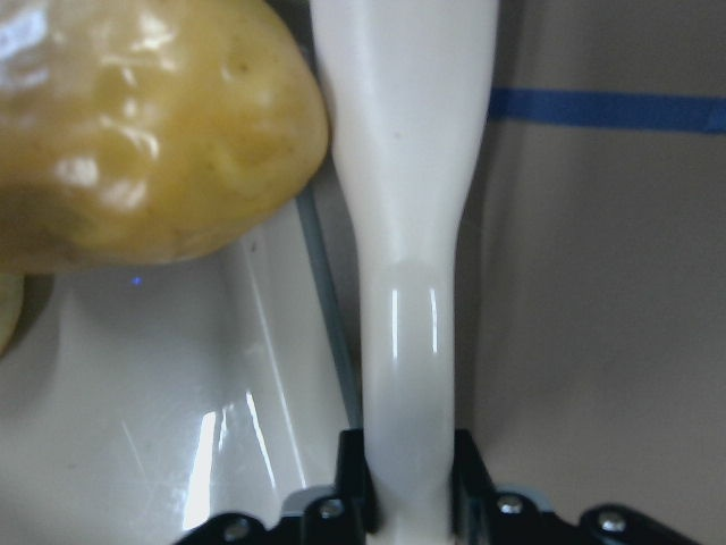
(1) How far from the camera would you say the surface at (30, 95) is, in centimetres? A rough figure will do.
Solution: 10 cm
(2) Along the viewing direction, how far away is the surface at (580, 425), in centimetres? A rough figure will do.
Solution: 16 cm
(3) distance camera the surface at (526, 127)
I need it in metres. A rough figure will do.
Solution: 0.15 m
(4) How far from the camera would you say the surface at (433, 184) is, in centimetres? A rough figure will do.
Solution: 11 cm
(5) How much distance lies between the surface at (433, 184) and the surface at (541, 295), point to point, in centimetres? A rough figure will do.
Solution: 6 cm
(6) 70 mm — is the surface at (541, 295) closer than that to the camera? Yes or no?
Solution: No
